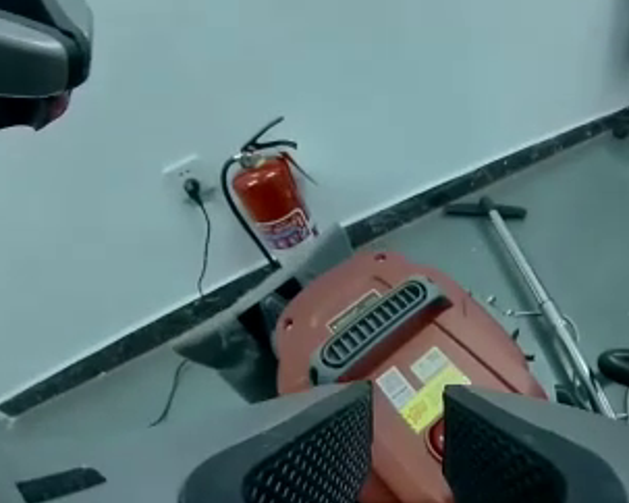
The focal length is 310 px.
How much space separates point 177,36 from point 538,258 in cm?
100.9

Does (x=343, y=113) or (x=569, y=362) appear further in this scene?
(x=343, y=113)

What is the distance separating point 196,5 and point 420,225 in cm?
82.5

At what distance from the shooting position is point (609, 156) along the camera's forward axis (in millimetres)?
863

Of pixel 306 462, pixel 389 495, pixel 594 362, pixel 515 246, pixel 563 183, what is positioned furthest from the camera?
pixel 563 183

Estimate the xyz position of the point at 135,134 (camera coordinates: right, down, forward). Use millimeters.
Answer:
(-387, -235, 632)

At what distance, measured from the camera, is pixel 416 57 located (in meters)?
0.654

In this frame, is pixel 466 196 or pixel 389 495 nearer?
pixel 389 495

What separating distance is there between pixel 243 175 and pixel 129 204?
0.295 m

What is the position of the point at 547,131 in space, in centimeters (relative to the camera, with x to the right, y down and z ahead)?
(84.1, -44.8, 89.1)

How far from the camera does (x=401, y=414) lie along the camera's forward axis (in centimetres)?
22.6

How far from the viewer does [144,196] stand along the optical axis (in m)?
0.712

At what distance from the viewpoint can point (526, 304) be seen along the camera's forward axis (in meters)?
0.648

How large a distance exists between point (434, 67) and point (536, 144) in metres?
0.568

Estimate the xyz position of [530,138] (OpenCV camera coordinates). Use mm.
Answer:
(753, -409, 890)

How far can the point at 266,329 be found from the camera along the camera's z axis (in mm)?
392

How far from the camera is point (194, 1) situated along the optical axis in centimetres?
50.5

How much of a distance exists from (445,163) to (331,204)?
1.230 ft

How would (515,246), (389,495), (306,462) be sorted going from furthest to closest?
1. (515,246)
2. (389,495)
3. (306,462)

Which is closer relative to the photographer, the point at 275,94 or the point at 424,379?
the point at 424,379

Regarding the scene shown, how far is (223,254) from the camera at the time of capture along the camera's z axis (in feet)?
2.804

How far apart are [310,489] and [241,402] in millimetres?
757

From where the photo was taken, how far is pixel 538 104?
0.810 metres
